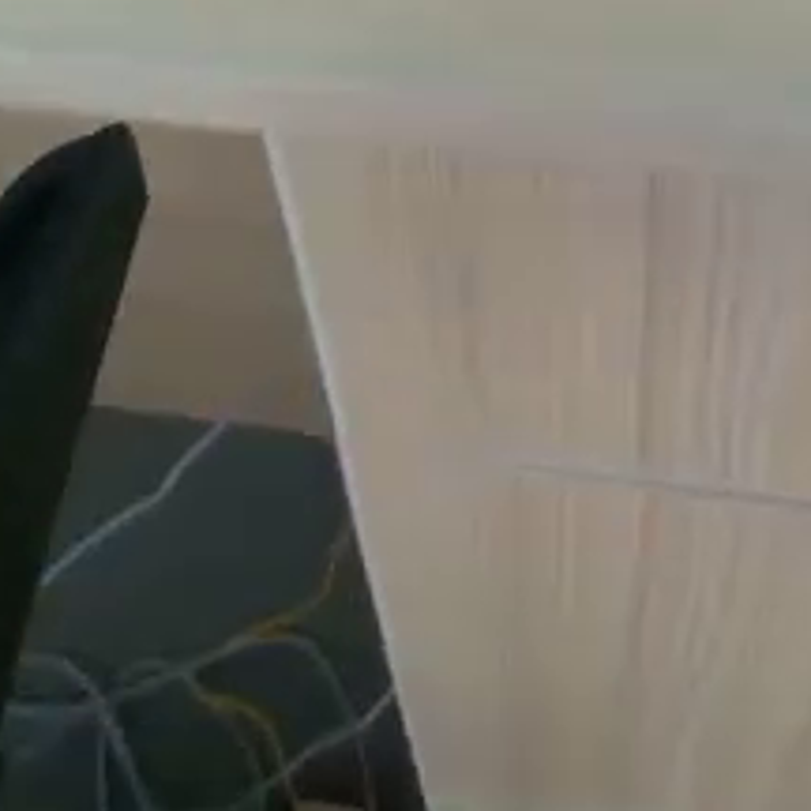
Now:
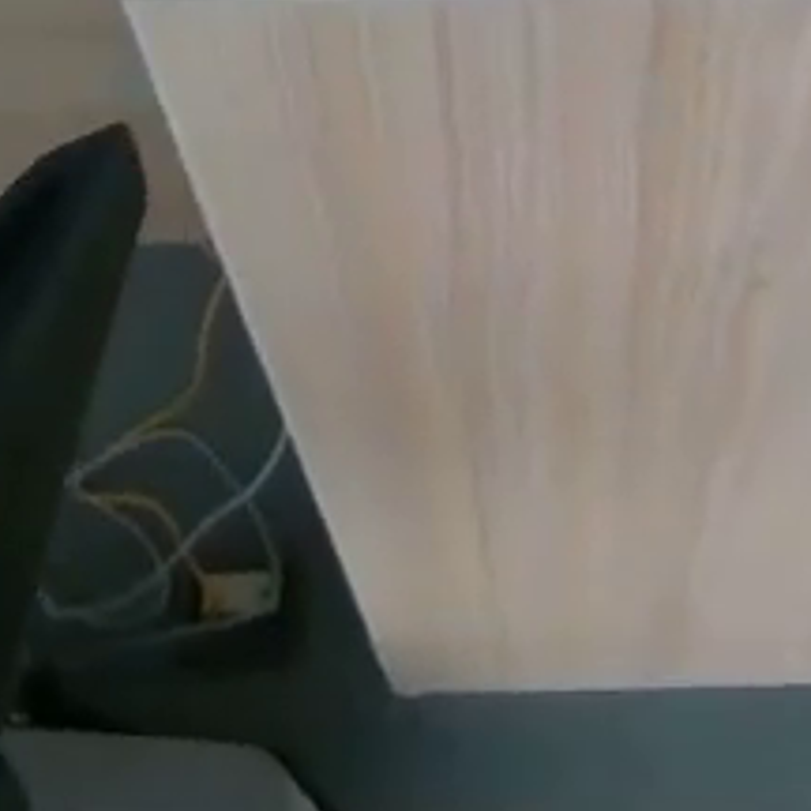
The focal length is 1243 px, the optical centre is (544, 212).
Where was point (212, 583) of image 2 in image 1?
[305, 808]
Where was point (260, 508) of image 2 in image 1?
[365, 746]
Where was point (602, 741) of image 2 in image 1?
out of view
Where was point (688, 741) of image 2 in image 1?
out of view
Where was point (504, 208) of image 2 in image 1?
[677, 643]
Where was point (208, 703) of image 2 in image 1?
out of view
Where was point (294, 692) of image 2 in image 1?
out of view
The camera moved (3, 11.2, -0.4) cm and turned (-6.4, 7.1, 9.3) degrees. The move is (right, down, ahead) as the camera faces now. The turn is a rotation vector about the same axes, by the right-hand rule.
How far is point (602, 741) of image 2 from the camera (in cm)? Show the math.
Same point in image 1: out of view, so can't triangulate
Estimated depth ~ 98.2 cm
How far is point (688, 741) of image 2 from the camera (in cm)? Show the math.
Same point in image 1: out of view, so can't triangulate
Estimated depth ~ 97.7 cm
